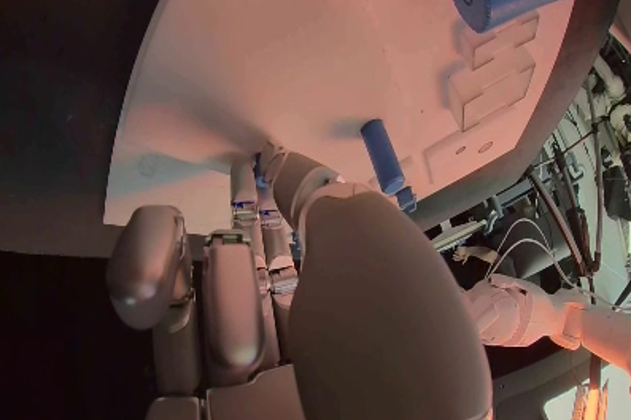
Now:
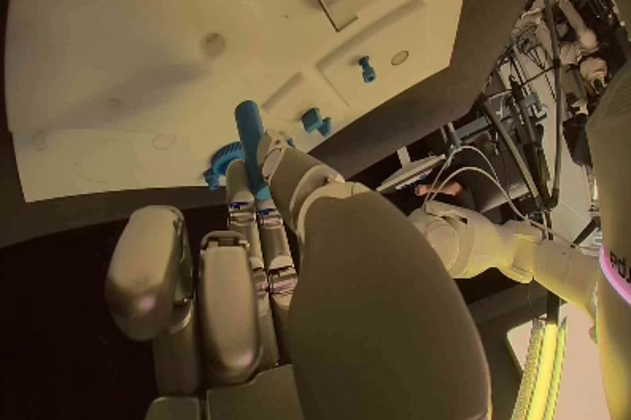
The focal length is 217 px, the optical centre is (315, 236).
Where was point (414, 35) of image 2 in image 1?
[500, 130]
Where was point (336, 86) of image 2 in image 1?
[432, 169]
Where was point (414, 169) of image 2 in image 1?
[454, 234]
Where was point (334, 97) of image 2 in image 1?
[425, 177]
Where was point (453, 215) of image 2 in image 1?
[514, 287]
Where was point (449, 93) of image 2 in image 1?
[506, 168]
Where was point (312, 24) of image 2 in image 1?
[437, 120]
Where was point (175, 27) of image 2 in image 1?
[344, 100]
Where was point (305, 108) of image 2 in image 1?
[402, 186]
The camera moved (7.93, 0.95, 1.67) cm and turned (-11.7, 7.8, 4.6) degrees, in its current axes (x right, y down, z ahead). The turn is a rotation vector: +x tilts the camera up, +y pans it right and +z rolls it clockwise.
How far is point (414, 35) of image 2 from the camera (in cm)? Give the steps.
Same point in image 1: (500, 130)
Lens distortion: too large to triangulate
Depth by eye ~ 17.0 cm
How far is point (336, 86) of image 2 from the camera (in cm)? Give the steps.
Same point in image 1: (432, 169)
Lens distortion: too large to triangulate
Depth by eye ~ 21.8 cm
